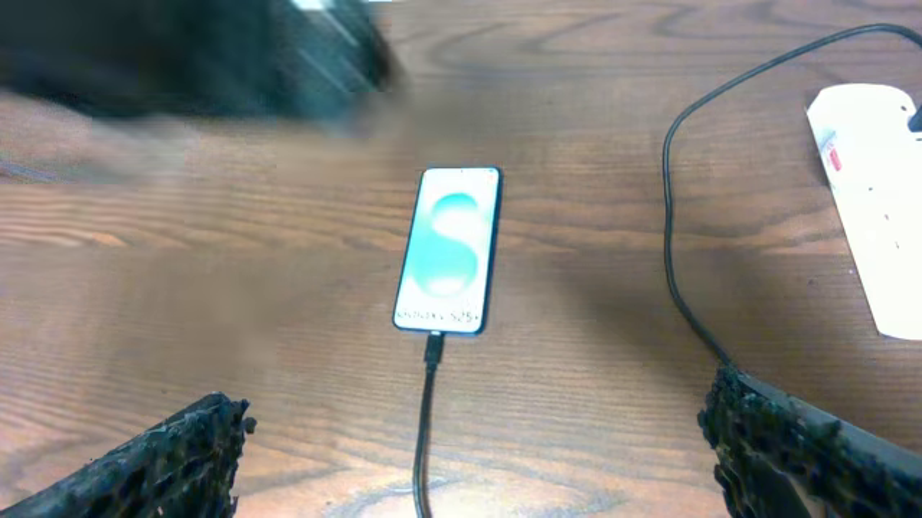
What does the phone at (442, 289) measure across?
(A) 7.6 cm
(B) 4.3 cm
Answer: (A)
